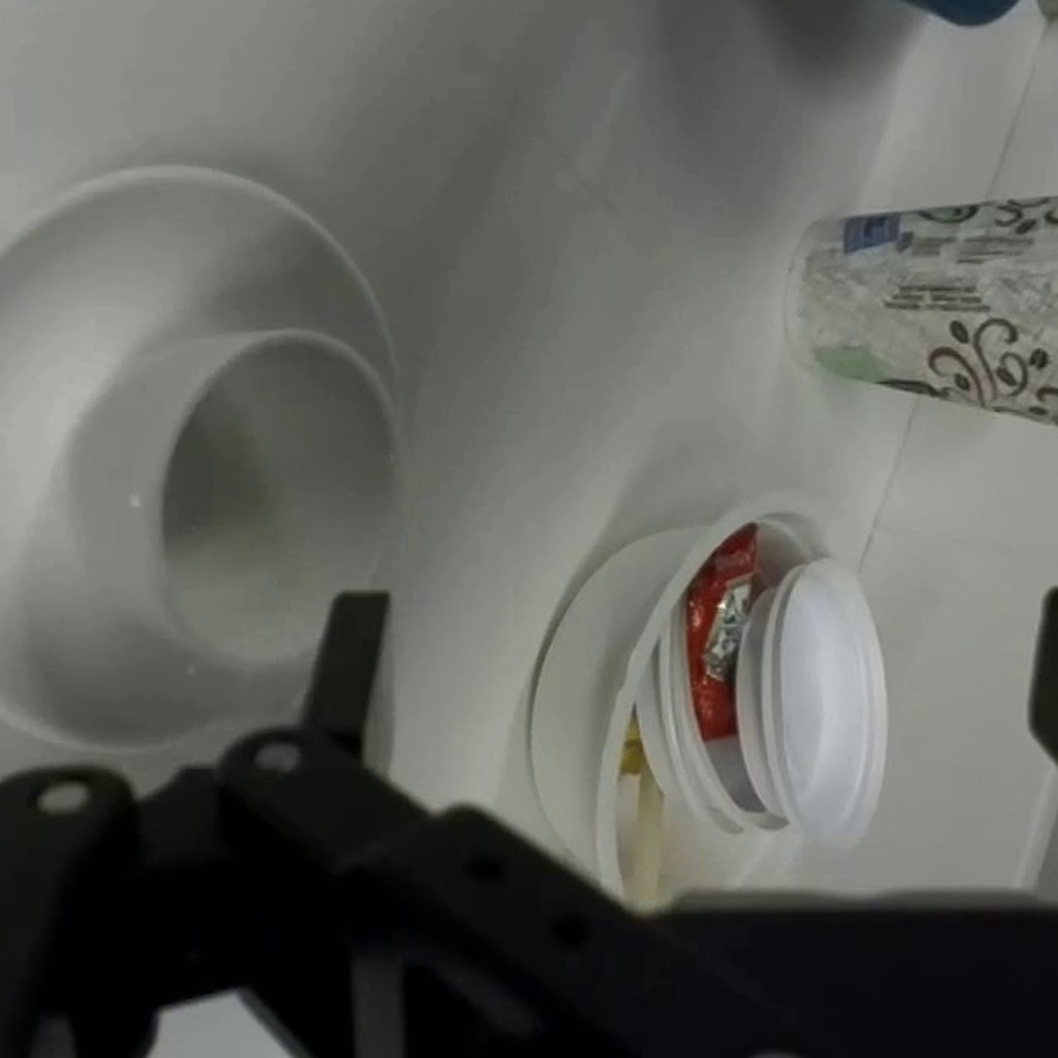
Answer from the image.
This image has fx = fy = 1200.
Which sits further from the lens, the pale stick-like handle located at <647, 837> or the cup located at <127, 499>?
the pale stick-like handle
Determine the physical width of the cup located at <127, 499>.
8 cm
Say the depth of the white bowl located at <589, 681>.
37 cm
